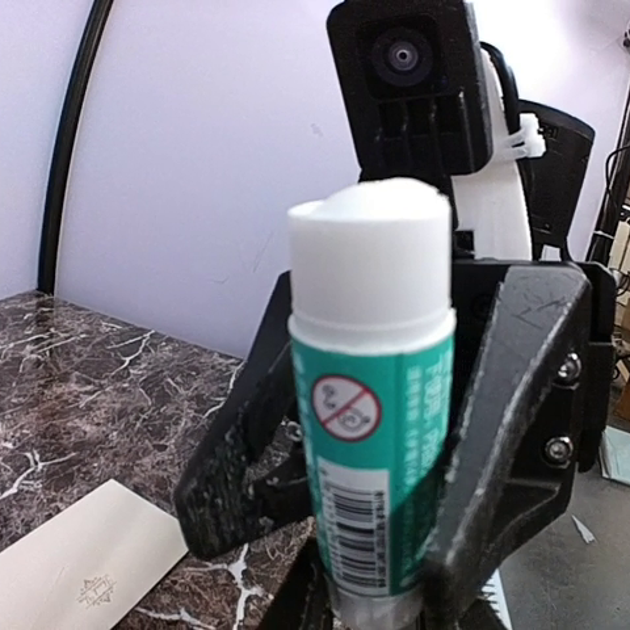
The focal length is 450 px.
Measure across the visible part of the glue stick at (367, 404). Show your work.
Actual size ≈ 2.0 cm
Endpoints: (298, 404), (448, 404)
Size in pixels = 448 - 298 = 150 px
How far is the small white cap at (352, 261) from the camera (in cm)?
5.4
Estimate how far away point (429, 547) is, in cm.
5.1
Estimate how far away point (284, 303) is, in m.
0.114
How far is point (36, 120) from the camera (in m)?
0.616
